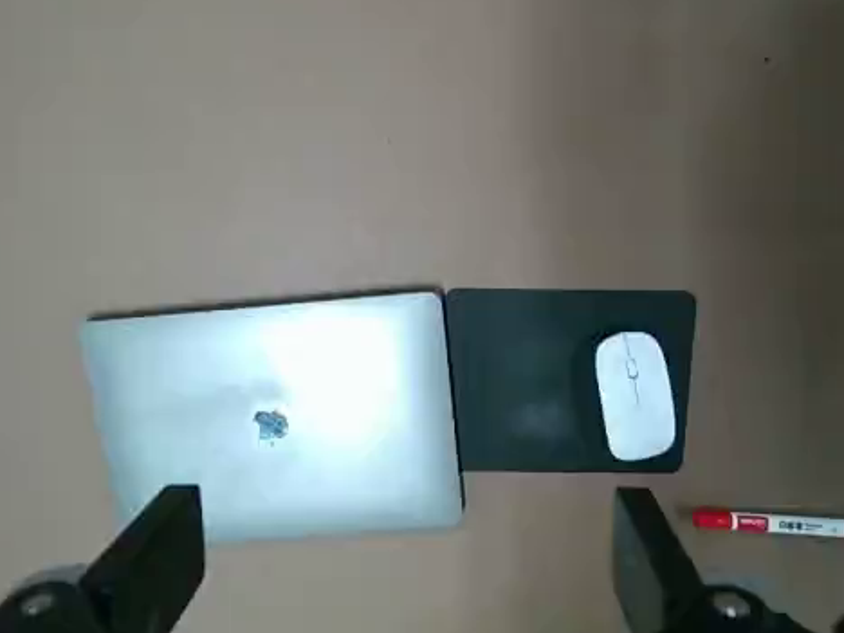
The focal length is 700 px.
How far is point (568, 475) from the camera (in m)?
0.614
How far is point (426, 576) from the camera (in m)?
0.636
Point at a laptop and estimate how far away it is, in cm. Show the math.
Pixel: (305, 412)
Edge pixels: (102, 437), (451, 407)
Size in the image = √((451 - 102)² + (437 - 407)²) = 350 px
True size ≈ 30.6 cm
Distance = focal length × true size / size in the image = 700 × 30.6 / 350 = 61.2 cm
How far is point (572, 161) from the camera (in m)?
0.561
